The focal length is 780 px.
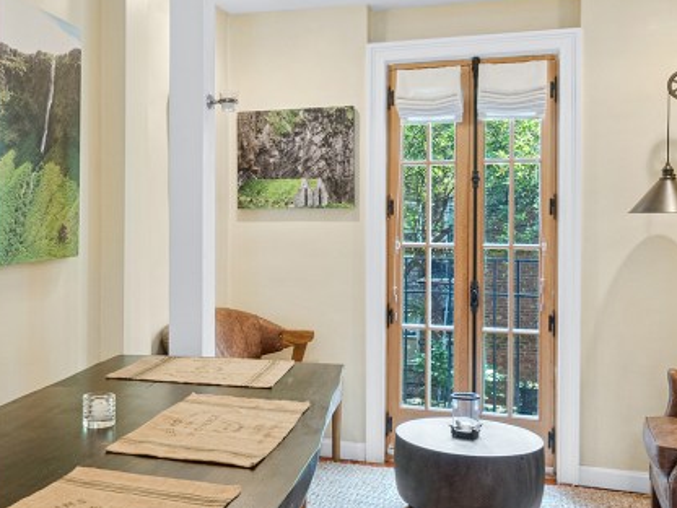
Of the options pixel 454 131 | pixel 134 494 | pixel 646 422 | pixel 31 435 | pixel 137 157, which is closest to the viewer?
pixel 134 494

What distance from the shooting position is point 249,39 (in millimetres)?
4584

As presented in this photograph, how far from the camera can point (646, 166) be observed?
4.26 metres

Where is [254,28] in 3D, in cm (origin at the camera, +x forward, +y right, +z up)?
(458, -51, 134)

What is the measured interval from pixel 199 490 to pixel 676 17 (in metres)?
3.84

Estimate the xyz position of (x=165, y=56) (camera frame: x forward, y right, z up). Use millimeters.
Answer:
(3461, -798, 904)

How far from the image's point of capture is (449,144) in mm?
4621

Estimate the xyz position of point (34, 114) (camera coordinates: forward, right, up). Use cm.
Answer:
(240, -99, 45)

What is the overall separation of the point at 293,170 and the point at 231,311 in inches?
35.4

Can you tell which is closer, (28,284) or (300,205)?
(28,284)

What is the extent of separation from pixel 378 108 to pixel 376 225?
2.21 ft

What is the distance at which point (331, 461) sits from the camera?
178 inches

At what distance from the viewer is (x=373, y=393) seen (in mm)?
4564

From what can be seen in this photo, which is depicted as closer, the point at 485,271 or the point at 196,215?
the point at 196,215

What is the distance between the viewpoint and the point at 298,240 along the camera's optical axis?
458cm

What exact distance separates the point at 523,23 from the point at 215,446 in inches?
142

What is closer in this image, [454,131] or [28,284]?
[28,284]

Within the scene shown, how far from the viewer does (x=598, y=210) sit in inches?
170

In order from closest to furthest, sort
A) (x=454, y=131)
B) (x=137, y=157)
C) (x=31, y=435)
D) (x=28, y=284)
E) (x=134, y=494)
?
1. (x=134, y=494)
2. (x=31, y=435)
3. (x=28, y=284)
4. (x=137, y=157)
5. (x=454, y=131)

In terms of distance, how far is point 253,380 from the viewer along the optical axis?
2015mm

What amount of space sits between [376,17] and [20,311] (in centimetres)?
296

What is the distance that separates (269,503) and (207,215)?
5.82ft

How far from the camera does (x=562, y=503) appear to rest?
4.07 m
